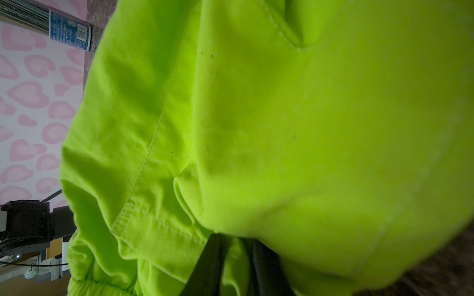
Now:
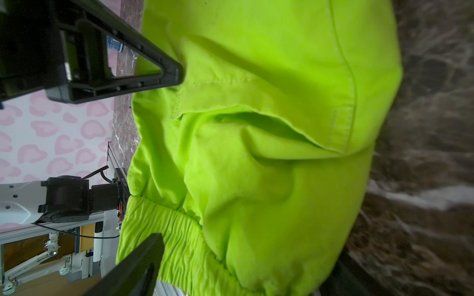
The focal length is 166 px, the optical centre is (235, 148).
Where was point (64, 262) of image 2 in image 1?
[29, 265]
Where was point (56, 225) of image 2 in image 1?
[8, 257]
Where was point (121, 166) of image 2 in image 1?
hidden
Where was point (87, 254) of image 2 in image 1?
[56, 256]
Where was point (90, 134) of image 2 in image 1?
[55, 138]
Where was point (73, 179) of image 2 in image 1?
[29, 206]
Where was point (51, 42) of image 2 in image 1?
moved
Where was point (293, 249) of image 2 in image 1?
out of view
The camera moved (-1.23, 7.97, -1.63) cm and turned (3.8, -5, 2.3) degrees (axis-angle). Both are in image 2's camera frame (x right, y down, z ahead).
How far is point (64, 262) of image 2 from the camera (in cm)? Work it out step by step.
In image 1: (29, 265)
Lens distortion: small, but non-square pixels can throw off triangulation
Depth ≈ 102.5 cm
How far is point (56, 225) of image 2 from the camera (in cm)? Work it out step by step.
In image 1: (8, 257)
Lens distortion: small, but non-square pixels can throw off triangulation
Depth ≈ 35.9 cm
